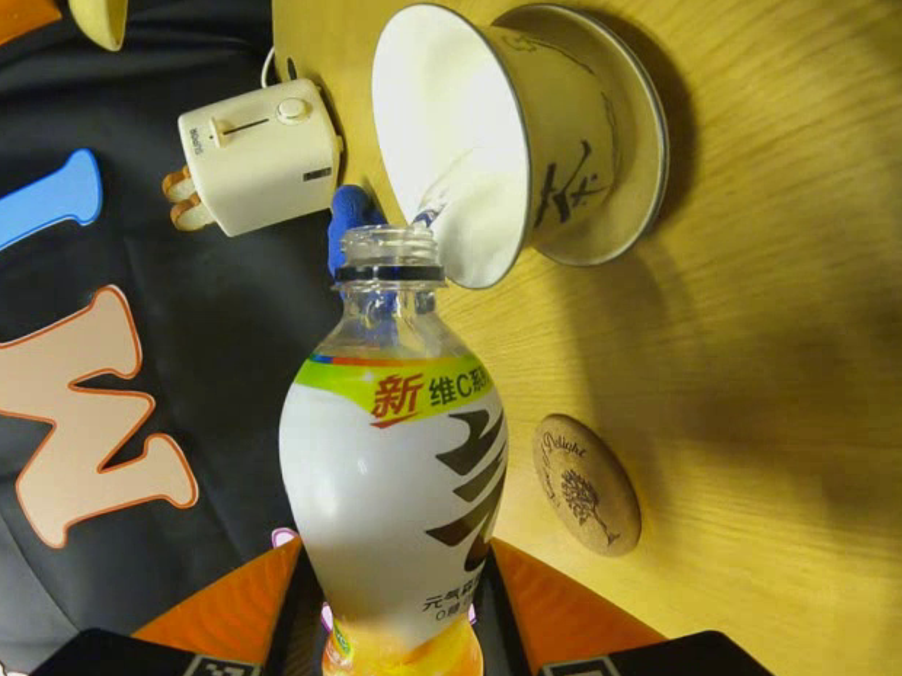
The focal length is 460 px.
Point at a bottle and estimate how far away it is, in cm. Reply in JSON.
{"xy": [393, 420], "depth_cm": 9.2}
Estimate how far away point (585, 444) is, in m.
0.22
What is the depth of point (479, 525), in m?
0.10
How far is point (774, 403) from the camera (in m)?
0.11
